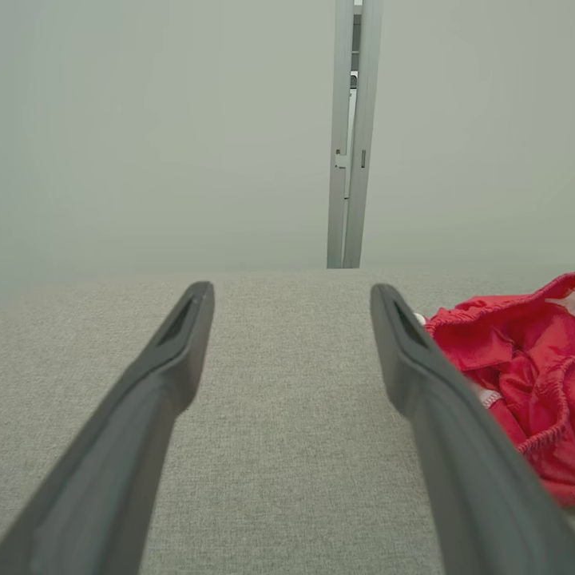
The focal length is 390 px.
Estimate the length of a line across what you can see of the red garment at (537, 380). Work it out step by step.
Real size ≈ 13.6 cm
Opposite edges: (515, 295), (570, 505)
Size in the image = √((570 - 515)² + (505 - 295)²) = 217 px
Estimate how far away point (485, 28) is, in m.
0.70
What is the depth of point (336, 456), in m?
0.27
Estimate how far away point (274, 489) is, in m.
0.25
